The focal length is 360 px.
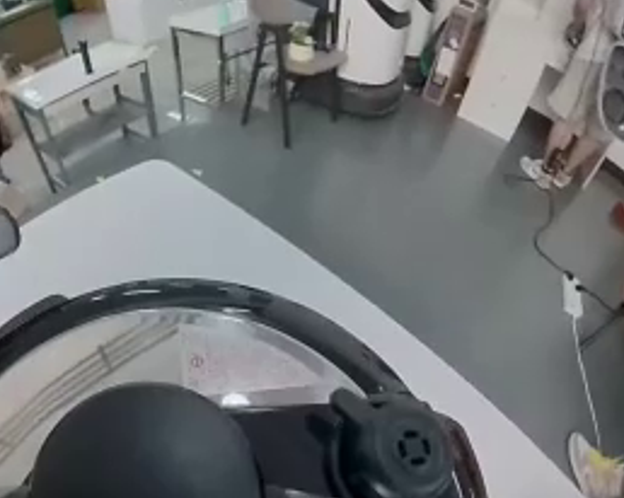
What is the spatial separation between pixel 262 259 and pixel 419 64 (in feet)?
9.35

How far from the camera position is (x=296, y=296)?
49.8 centimetres

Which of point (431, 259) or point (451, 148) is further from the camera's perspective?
point (451, 148)

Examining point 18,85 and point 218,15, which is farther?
point 218,15

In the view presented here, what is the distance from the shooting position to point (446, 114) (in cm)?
277.6

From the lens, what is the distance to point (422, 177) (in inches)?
86.34

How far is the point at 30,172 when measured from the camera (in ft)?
6.36

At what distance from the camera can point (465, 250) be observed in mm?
1882

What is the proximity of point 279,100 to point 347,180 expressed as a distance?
89.4cm

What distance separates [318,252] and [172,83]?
2.04 meters

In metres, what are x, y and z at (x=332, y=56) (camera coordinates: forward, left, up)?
(1.995, -0.160, 1.019)

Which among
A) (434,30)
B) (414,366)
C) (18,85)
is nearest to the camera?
(414,366)

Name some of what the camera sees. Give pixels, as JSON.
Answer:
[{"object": "black valve", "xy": [400, 450]}]

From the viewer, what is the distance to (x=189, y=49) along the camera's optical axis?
10.733 ft

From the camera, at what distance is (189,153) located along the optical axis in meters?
2.03

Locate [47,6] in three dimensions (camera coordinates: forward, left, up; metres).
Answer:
(3.219, 2.717, 3.060)

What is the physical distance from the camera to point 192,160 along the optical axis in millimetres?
1990

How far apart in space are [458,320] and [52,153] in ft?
6.91
